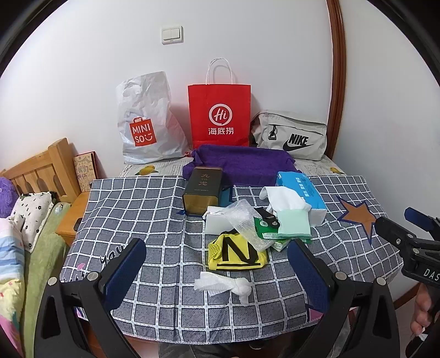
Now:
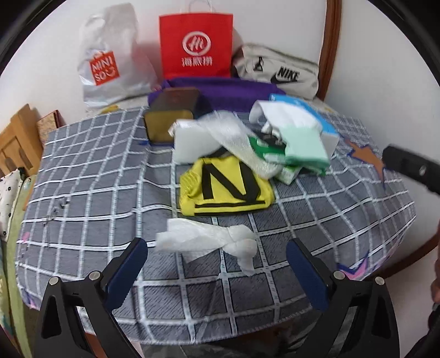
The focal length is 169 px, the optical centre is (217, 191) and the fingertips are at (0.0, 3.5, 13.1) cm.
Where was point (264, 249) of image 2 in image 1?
[256, 292]
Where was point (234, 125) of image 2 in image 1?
[245, 211]
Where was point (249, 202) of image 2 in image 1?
[250, 264]
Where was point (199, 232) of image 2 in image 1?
[218, 280]
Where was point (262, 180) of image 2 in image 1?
[259, 251]
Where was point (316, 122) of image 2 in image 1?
[305, 205]
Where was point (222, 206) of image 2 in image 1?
[233, 266]
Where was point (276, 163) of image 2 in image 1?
[270, 239]
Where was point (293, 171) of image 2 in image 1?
[282, 243]
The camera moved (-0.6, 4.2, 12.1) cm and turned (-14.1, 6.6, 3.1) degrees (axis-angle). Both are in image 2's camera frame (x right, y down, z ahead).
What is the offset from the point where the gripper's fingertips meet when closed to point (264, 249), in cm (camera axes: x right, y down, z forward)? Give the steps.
Match in image 1: (256, 292)
Lens distortion: too large to triangulate
Depth ~ 16.4 cm
Right of the camera ~ 4.9 cm
Down from the camera ~ 6.1 cm
From the fingertips = (right, down, depth) - fingertips = (4.9, 6.1, 16.4) - (0.0, 3.5, 13.1) = (4.9, 2.6, 3.3) cm
Between the fingers? no
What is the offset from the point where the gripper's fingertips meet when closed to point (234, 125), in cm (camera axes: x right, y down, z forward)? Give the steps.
Match in image 1: (245, 211)
Lens distortion: too large to triangulate
Depth ~ 20.9 cm
Right of the camera ~ 2.3 cm
Down from the camera ~ -8.6 cm
From the fingertips = (right, down, depth) - fingertips = (2.3, -8.6, 20.9) - (0.0, 3.5, 13.1) = (2.3, -12.1, 7.8) cm
Between the fingers? no
